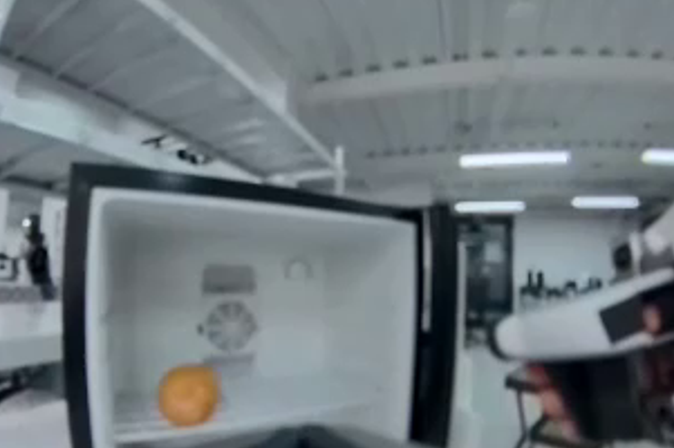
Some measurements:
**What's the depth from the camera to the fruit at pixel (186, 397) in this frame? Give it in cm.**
32.2

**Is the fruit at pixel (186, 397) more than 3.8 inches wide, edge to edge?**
No.

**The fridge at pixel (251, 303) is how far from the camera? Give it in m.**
0.542

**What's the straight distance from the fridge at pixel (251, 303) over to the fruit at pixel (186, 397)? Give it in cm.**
23.4

